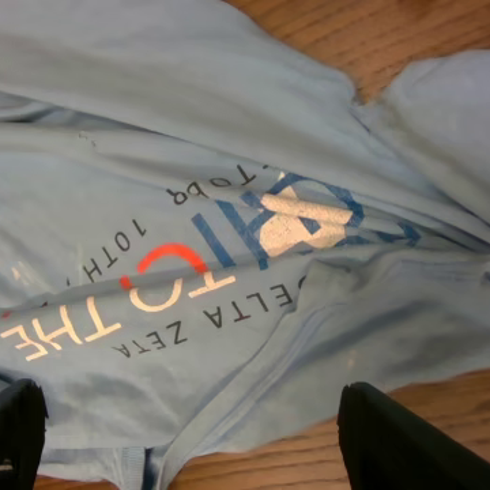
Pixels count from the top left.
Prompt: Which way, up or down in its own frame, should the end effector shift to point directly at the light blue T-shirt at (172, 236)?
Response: down

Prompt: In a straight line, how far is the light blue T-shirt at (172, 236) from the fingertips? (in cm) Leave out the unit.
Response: 20.6

